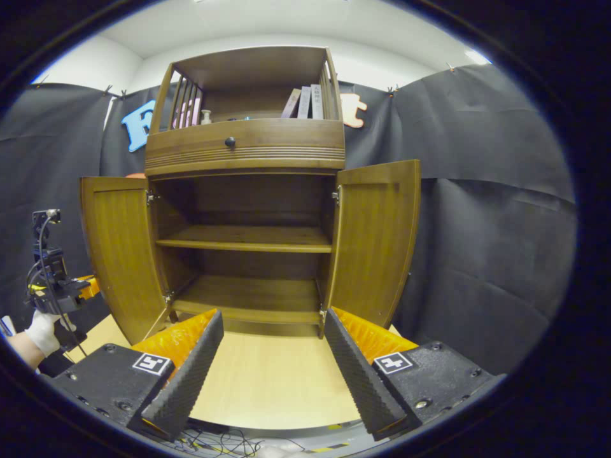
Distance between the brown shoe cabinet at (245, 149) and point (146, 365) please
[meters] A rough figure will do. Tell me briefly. 0.51 meters
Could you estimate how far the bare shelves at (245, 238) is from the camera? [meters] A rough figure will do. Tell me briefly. Somewhere near 0.60 meters.
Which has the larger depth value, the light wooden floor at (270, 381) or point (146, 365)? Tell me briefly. The light wooden floor at (270, 381) is the more distant one.
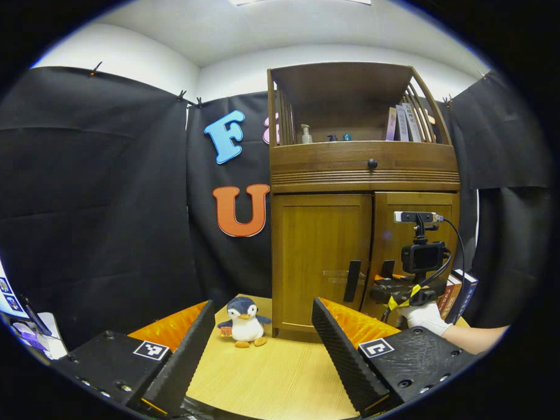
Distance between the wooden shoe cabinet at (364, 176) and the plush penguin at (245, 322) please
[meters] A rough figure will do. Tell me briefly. 0.60 meters
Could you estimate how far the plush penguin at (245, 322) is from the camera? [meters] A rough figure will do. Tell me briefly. Somewhere near 0.53 meters.
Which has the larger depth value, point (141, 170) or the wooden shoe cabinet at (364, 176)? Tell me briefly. Point (141, 170) is the more distant one.
